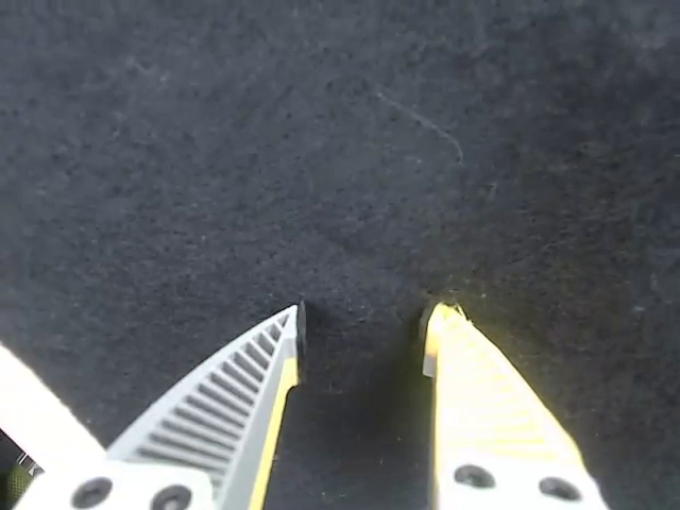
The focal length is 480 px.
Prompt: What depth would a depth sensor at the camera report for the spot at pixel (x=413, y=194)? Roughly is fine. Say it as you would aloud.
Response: fourteen centimetres

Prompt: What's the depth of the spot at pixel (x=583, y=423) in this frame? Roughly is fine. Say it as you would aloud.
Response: sixteen centimetres

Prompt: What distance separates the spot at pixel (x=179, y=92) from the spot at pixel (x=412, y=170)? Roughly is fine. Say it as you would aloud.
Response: seven centimetres

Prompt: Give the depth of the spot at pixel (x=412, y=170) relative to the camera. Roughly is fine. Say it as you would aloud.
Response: fourteen centimetres

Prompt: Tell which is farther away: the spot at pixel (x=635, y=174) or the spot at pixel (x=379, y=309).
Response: the spot at pixel (x=379, y=309)

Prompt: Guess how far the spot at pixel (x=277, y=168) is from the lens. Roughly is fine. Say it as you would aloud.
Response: fourteen centimetres

